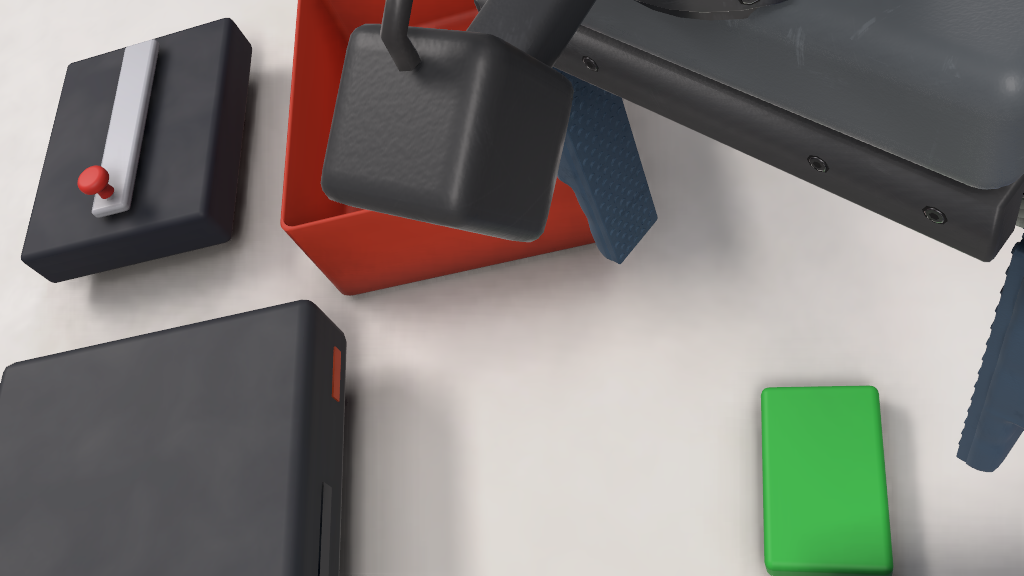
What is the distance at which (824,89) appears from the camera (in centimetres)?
16.5

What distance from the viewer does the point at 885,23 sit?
15.1 cm

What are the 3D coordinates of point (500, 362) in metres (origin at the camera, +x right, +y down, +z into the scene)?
(-0.007, 0.042, 0.542)

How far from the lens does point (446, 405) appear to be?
53.9 cm

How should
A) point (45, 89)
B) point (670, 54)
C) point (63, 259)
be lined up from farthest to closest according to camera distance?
1. point (45, 89)
2. point (63, 259)
3. point (670, 54)

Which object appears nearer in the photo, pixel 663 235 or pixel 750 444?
pixel 750 444

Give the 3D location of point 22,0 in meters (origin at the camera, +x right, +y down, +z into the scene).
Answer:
(-0.451, -0.265, 0.878)

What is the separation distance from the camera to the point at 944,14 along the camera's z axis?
5.83 inches

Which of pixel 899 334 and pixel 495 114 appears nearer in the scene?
pixel 495 114

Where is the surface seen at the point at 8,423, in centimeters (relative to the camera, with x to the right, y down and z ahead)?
(-27.9, 7.5, 52.8)

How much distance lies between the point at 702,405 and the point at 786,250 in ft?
0.333

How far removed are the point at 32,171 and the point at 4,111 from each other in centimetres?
9.0

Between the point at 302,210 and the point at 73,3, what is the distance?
0.446m

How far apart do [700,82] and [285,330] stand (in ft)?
1.163

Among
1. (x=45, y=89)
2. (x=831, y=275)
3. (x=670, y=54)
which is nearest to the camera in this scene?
(x=670, y=54)

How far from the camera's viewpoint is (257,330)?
1.668 ft

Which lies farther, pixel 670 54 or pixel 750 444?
pixel 750 444

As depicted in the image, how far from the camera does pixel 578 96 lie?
282 mm

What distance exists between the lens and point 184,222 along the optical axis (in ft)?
1.975

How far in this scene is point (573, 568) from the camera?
0.473m

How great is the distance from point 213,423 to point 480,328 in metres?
0.158

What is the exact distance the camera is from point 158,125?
65.1cm

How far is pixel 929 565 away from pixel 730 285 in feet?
0.566
